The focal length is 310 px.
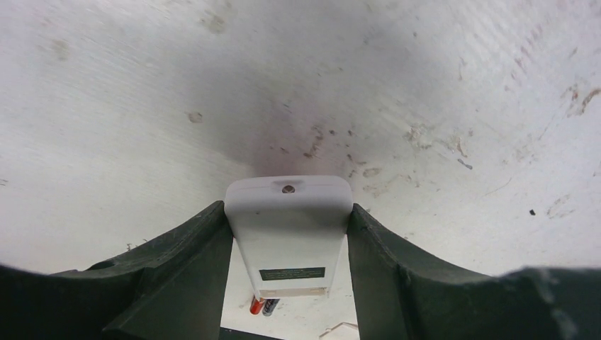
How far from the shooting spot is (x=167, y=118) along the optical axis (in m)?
0.149

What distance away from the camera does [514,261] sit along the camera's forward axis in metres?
0.253

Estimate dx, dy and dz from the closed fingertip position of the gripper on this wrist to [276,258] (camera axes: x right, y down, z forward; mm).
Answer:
(-7, 27, 8)

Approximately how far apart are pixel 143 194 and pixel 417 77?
0.165 meters

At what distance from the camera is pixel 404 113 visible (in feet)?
0.493

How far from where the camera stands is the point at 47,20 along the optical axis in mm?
117

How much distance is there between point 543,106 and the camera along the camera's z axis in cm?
14.9

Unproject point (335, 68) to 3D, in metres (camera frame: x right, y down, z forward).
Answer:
(0.016, -0.046, 0.134)

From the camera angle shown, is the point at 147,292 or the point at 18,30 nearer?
the point at 147,292

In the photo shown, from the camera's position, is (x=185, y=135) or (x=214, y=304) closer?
(x=214, y=304)

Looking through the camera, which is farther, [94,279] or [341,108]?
[341,108]

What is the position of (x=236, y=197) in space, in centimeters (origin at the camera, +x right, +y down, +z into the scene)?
(-2.5, 0.9, 12.2)

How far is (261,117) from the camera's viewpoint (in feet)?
0.491

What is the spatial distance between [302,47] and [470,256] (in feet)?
0.709

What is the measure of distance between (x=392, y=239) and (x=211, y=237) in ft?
0.203

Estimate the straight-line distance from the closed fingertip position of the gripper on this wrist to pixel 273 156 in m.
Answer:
0.033

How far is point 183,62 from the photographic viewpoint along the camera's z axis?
130 mm

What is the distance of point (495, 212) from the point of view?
0.207 m

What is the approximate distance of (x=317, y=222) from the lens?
0.433 ft

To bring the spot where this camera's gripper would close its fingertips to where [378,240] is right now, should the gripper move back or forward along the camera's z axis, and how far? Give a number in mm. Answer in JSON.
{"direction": "back", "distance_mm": 56}

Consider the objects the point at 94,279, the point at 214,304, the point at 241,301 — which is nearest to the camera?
the point at 94,279

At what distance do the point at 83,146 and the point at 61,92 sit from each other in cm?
3.2

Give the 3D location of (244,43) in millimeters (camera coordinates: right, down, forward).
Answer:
(-22, -53, 125)

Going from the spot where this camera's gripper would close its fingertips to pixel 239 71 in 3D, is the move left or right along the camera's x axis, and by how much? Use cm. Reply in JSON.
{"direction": "left", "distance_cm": 2.1}

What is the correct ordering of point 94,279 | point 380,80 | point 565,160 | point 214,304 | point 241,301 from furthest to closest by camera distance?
point 241,301 > point 565,160 > point 380,80 > point 214,304 > point 94,279

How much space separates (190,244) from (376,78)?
10.3 cm

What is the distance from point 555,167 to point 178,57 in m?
0.213
